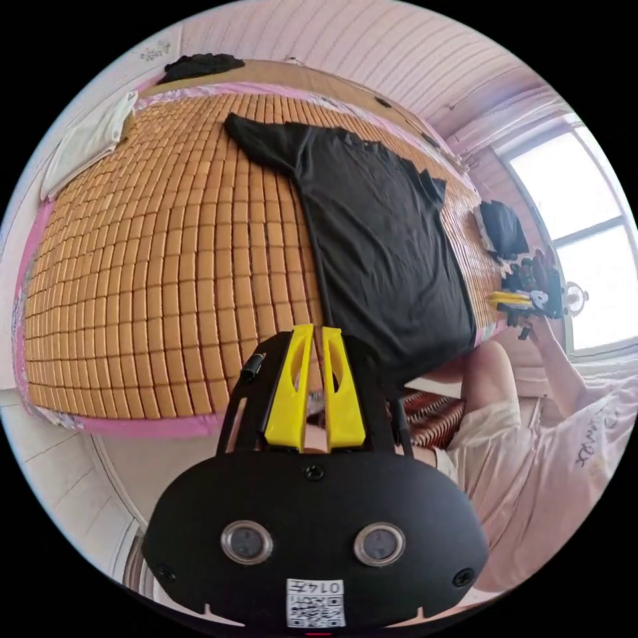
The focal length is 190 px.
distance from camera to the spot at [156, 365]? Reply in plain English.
Around 7.2 in.
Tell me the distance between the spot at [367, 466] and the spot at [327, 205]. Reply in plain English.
roughly 14.7 in
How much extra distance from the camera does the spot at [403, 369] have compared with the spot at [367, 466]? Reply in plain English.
By about 11.5 in.
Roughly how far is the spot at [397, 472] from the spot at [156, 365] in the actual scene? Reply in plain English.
Estimated: 10.8 in.
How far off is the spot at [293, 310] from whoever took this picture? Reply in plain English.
I'd say 10.4 in.
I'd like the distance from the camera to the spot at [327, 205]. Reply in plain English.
That's 12.2 in.
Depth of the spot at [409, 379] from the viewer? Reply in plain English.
Somewhere near 14.1 in.
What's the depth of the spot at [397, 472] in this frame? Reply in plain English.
Roughly 1.8 in from the viewpoint.
